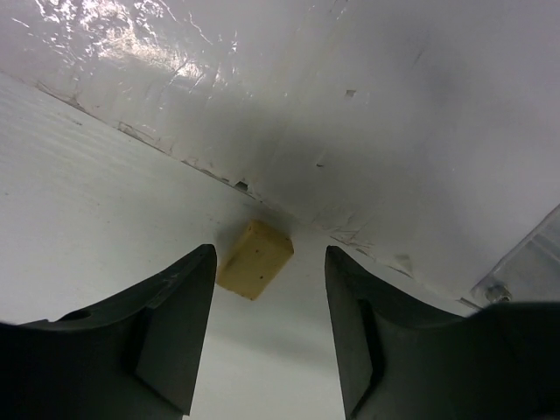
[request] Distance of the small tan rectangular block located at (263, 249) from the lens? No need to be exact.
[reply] 15 cm
